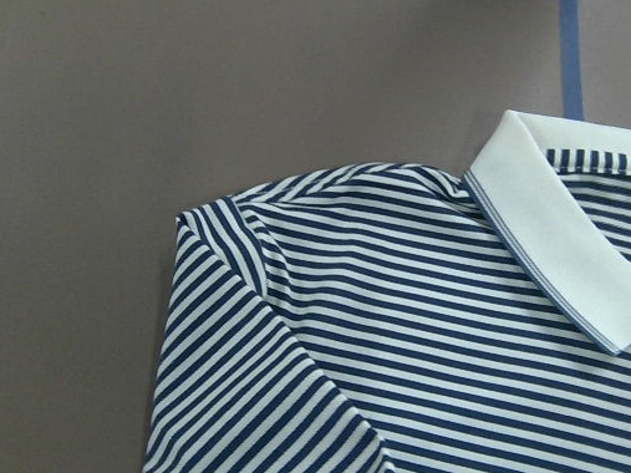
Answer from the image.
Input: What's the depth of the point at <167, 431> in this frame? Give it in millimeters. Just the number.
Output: 226
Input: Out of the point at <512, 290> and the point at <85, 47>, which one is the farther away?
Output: point at <85, 47>
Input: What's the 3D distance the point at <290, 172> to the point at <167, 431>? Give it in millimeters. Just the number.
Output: 125
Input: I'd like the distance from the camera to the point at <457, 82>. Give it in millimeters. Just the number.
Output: 294
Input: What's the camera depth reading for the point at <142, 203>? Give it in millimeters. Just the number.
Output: 269
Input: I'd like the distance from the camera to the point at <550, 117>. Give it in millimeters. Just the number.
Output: 271
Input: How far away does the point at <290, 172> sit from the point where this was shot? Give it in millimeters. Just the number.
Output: 276
